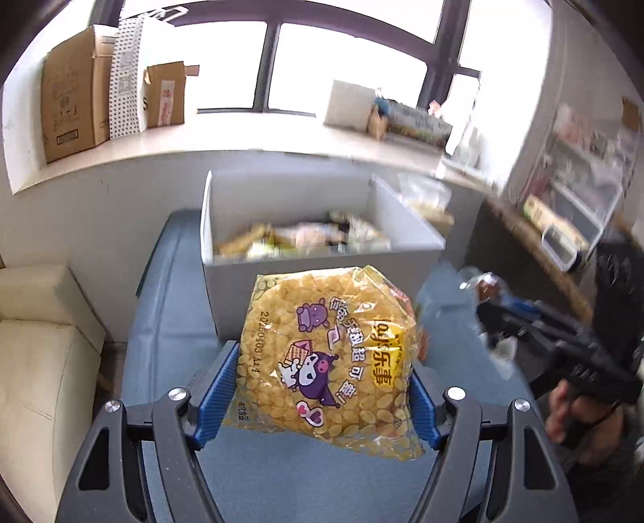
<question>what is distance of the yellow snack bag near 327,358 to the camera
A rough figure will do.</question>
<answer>About 4 in.</answer>
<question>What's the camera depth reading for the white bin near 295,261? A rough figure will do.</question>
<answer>About 9 in.</answer>
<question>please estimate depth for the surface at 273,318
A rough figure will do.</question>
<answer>About 4 in.</answer>
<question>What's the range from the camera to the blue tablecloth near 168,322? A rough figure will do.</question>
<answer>About 11 in.</answer>
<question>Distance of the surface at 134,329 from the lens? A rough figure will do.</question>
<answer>About 10 in.</answer>
